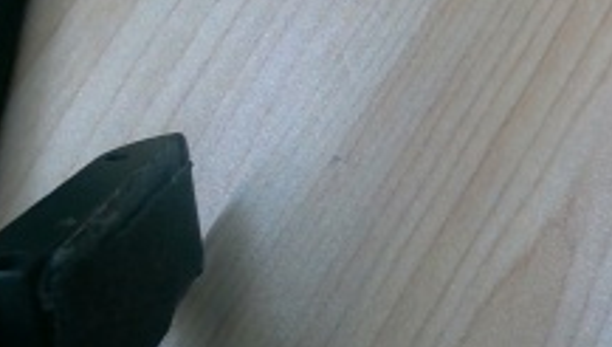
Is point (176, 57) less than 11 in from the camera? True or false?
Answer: True.
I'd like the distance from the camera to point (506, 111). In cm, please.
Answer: 10.5
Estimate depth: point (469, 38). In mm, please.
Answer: 111
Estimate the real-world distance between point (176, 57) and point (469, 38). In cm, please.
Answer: 5.5
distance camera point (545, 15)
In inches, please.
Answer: 4.3
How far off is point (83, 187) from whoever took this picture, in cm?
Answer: 7.9
